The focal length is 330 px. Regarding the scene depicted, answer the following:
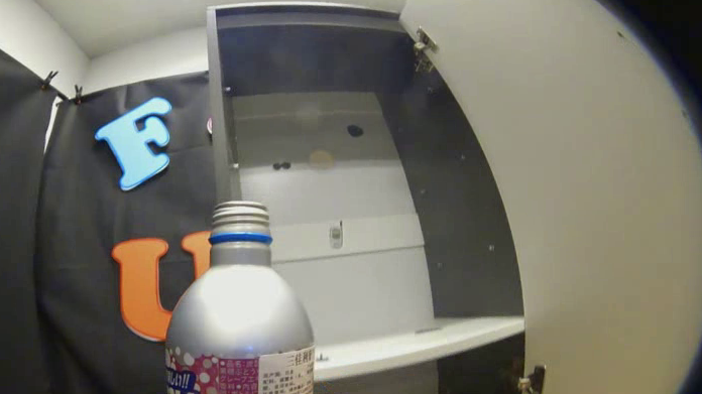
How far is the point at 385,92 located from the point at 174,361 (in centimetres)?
74.4

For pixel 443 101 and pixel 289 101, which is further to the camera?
pixel 289 101

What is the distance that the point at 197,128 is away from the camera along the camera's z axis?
90.9 centimetres

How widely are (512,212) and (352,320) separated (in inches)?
14.19

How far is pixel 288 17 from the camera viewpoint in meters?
0.486

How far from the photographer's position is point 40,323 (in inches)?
17.79

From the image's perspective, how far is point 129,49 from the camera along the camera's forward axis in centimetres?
151.0

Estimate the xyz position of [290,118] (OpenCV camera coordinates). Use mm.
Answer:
(-121, -200, 691)

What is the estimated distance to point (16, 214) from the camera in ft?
1.608

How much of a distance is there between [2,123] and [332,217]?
967mm

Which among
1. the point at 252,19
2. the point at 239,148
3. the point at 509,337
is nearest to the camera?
the point at 509,337

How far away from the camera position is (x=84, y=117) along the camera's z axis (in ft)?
2.650

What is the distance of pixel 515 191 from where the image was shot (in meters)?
0.389

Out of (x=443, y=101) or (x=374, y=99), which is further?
(x=374, y=99)

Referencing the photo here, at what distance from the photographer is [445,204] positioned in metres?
0.573

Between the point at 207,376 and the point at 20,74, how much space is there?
4.085 ft

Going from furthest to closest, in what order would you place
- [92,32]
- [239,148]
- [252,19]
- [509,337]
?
[92,32], [239,148], [252,19], [509,337]

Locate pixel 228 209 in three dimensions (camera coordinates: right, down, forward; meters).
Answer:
(-0.048, 0.005, 0.120)

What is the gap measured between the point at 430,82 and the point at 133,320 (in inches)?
33.59

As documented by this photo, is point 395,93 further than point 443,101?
Yes

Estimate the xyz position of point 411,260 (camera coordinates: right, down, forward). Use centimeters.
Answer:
(12.4, 13.7, 63.1)

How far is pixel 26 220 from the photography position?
1.705ft

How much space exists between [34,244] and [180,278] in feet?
1.493
